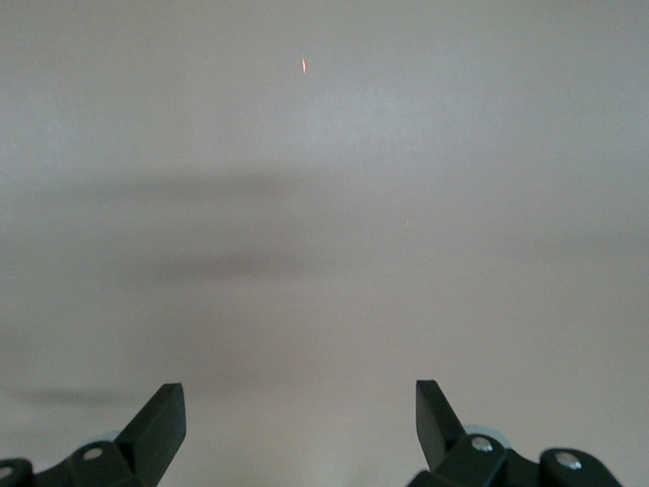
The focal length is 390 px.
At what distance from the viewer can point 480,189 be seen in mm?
505

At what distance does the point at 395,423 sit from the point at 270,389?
0.195m

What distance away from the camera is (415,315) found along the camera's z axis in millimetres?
543

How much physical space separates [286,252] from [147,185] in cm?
19.2

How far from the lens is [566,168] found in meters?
0.503

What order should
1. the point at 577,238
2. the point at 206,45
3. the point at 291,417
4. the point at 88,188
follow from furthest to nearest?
1. the point at 291,417
2. the point at 577,238
3. the point at 88,188
4. the point at 206,45

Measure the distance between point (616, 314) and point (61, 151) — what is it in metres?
0.770

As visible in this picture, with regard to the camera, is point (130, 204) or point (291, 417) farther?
point (291, 417)

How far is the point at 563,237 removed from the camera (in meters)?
0.525

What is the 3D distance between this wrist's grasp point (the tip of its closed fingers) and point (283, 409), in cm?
44.6

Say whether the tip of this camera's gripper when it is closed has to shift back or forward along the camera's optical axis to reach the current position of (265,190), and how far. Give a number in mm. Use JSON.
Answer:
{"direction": "forward", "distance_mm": 329}

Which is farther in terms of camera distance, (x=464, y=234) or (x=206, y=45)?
(x=464, y=234)

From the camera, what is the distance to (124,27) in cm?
44.3

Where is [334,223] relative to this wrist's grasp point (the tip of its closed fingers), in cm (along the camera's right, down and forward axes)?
(2.0, -8.7, 34.3)

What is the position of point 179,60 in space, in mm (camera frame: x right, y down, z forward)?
(-171, -215, 453)

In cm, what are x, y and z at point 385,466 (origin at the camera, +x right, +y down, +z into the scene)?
(9.1, 34.1, 60.1)

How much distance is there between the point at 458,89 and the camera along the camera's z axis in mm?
474

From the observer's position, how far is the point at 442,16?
45.4cm

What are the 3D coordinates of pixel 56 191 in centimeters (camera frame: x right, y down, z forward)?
(-33.6, -6.7, 48.2)

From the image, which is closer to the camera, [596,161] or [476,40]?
[476,40]

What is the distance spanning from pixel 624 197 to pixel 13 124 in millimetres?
772

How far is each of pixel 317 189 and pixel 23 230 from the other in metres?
0.376

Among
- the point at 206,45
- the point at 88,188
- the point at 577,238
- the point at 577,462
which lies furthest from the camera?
the point at 577,238

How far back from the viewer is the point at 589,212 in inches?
20.40

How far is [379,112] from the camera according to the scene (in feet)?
1.563

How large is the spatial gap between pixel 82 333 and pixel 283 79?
16.81 inches

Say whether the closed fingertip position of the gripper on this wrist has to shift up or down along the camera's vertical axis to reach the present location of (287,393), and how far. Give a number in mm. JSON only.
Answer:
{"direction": "down", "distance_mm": 153}
